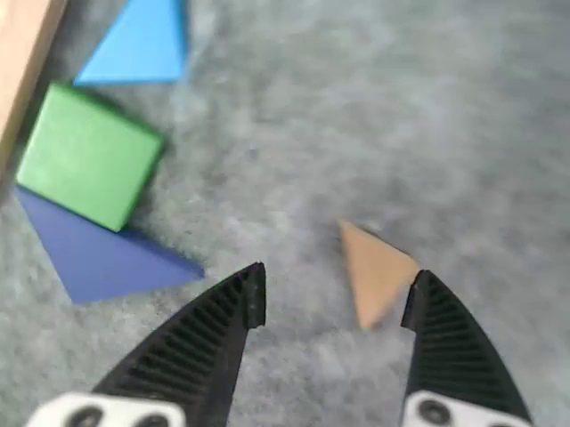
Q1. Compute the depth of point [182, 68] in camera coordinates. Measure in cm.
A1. 12.2 centimetres from the camera.

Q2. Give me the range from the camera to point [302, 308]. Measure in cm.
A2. That's 16.9 centimetres.

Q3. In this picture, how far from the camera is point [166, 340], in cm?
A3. About 9.3 centimetres.

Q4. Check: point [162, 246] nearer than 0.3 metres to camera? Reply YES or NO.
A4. YES

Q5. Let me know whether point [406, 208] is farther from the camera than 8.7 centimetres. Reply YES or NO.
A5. YES

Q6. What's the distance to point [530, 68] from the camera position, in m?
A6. Roughly 0.134 metres.

